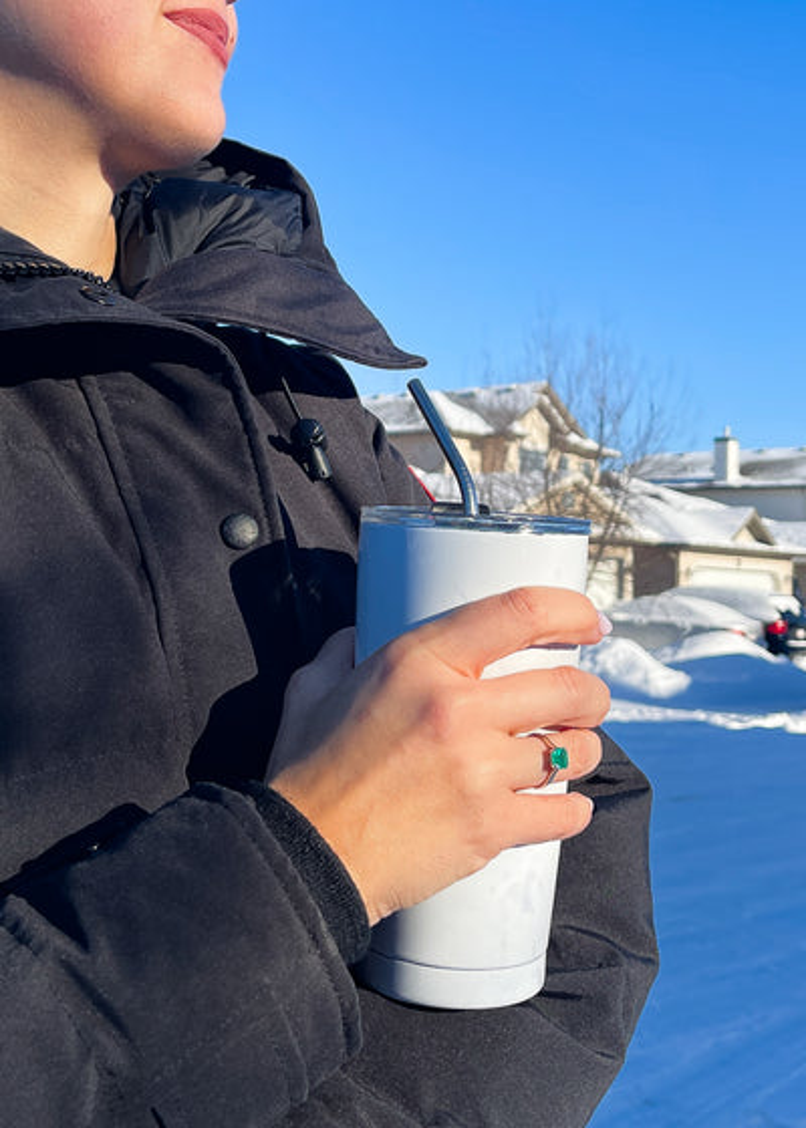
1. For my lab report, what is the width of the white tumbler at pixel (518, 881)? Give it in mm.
86 millimetres
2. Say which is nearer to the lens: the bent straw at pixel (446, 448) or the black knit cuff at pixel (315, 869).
the black knit cuff
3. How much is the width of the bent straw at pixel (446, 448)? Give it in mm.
5 millimetres
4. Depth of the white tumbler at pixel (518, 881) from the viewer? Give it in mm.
558 millimetres
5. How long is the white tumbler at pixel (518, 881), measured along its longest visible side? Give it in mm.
176 millimetres
